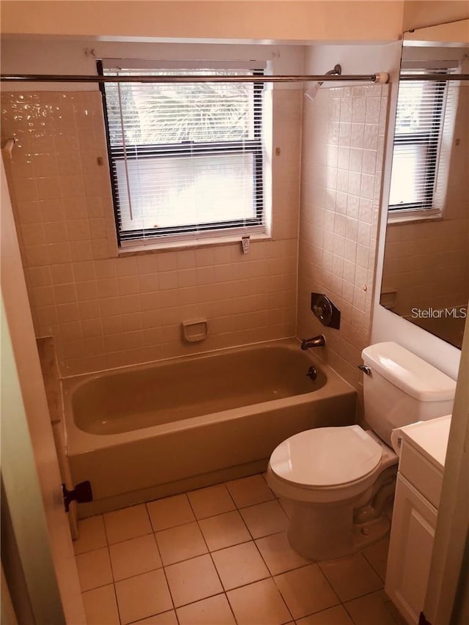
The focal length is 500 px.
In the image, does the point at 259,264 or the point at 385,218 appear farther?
the point at 259,264

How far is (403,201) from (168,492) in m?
1.79

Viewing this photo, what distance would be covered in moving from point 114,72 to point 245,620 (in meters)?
2.54

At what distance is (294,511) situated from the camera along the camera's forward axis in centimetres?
220

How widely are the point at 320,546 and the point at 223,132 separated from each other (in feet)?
7.04

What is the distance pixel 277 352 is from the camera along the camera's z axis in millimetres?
3193

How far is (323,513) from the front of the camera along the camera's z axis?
2.14 meters

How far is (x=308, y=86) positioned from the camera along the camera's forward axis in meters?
2.73

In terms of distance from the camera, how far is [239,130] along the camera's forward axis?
279 centimetres

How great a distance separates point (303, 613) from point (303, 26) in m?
2.24

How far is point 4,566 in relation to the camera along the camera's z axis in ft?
2.41

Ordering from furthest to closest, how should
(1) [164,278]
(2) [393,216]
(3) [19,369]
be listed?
(1) [164,278] → (2) [393,216] → (3) [19,369]

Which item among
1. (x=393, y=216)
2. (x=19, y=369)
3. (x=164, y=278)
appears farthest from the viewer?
(x=164, y=278)

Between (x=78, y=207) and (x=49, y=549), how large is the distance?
2088mm

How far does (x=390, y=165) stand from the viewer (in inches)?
84.7

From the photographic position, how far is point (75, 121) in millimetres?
2436

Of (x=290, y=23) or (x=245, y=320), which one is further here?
(x=245, y=320)

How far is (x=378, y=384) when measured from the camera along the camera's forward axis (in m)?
2.22

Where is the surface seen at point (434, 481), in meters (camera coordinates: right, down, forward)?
(0.60, 0.51, 1.50)

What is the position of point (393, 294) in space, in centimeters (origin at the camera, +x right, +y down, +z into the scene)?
(73, -8, 227)

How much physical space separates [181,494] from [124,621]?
2.30 feet

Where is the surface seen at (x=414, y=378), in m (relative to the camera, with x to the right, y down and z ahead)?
(0.72, 0.26, 2.00)

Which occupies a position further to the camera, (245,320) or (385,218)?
(245,320)
